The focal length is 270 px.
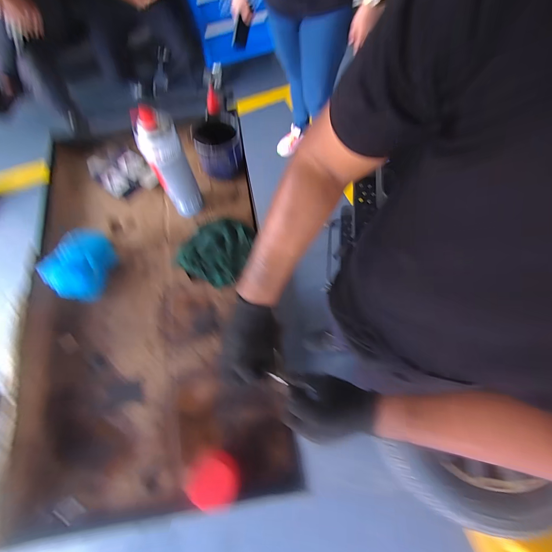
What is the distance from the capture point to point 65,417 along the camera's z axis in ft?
1.53

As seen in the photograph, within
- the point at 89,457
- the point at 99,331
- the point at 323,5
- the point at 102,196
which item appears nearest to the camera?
the point at 89,457

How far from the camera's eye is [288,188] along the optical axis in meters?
0.34

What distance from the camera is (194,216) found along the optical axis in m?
0.60

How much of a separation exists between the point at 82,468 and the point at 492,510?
1.18 m

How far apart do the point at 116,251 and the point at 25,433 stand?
1.139 feet

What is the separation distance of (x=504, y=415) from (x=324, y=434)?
0.22 m

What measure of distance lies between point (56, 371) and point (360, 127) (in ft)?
2.02

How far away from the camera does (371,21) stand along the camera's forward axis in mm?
960

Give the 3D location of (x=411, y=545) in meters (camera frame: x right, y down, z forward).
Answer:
(0.550, 1.093, 1.098)

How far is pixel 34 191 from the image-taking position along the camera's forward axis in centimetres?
172.9

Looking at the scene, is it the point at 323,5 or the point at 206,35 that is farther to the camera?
the point at 206,35

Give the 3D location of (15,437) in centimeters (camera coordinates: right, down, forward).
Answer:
(-41.9, 26.0, 43.5)

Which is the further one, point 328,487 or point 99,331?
point 328,487

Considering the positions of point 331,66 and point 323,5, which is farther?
point 331,66

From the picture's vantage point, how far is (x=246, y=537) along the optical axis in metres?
1.46

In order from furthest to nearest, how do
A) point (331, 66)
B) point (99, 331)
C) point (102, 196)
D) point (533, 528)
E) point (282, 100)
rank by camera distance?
1. point (282, 100)
2. point (331, 66)
3. point (533, 528)
4. point (102, 196)
5. point (99, 331)

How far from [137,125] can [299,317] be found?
1.05 metres

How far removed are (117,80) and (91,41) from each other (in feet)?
0.75

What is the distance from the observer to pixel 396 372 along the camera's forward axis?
55.0 cm

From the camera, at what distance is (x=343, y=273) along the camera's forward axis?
1.820ft

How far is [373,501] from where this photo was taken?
1.13 m

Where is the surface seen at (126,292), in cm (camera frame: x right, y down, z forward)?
(-30.1, 3.3, 54.5)
